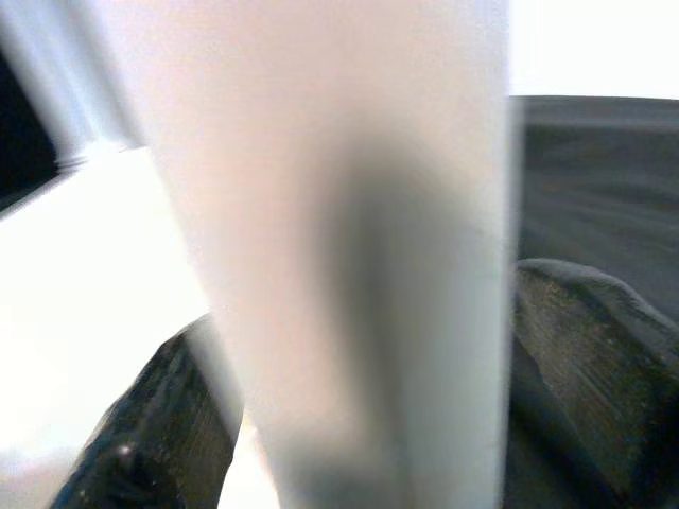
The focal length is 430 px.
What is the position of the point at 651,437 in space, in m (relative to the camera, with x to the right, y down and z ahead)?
(0.043, 0.026, 0.059)

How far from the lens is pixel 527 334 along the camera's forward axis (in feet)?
0.249

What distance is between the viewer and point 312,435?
0.066m

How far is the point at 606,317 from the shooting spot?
0.231ft

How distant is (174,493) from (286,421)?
1.9 cm

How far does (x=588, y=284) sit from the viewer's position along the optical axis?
7.7 cm

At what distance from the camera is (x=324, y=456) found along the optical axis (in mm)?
67

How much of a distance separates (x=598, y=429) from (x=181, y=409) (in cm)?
6.5

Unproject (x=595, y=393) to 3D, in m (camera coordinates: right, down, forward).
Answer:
(0.041, 0.024, 0.069)

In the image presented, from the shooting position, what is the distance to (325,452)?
0.066m

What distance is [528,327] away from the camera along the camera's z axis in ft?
0.245

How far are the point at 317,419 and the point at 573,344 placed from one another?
0.044 metres

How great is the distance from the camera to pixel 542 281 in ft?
0.244

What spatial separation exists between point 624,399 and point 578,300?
1.7cm

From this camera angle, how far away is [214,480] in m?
0.074

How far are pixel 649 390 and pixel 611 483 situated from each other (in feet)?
0.055

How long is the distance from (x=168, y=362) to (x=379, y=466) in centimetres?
3.9

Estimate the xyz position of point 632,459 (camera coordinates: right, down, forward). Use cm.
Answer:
(4.1, 3.0, 6.0)
